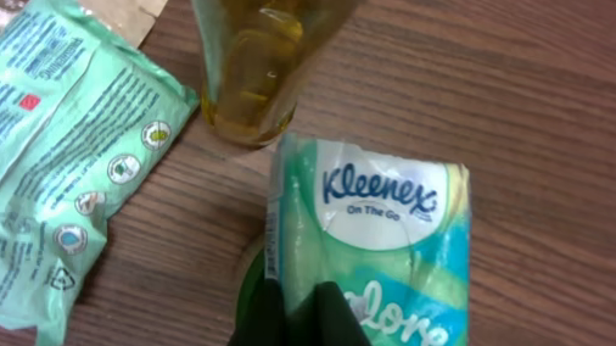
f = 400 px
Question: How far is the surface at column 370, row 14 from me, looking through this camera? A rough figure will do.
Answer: 22 cm.

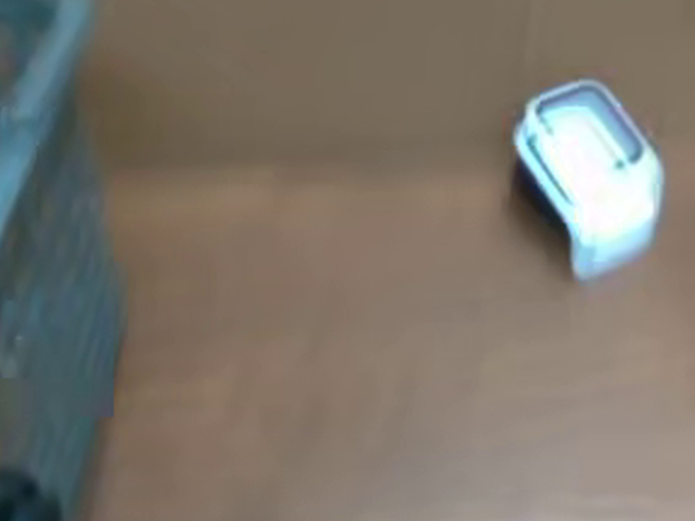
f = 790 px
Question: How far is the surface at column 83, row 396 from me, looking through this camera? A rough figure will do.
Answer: 51 cm.

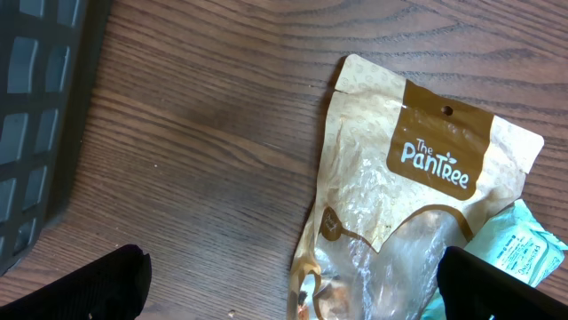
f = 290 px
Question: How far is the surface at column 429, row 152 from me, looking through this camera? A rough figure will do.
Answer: 18 cm.

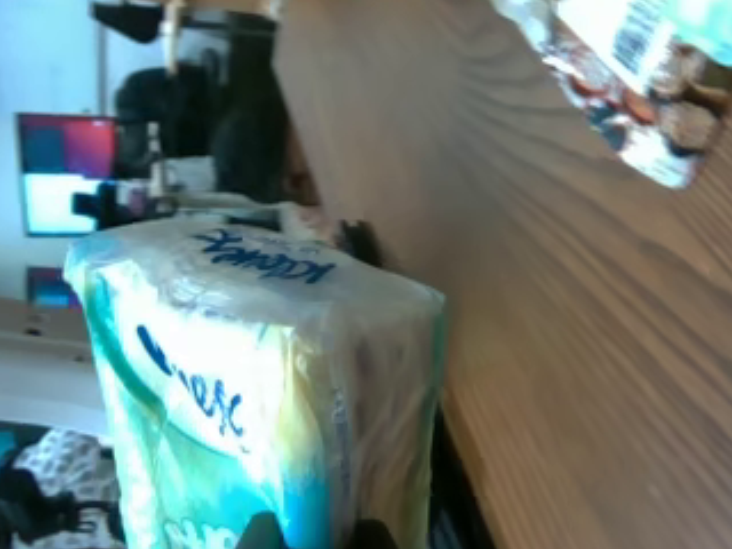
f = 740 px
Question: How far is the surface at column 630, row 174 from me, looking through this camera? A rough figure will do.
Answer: 28 cm.

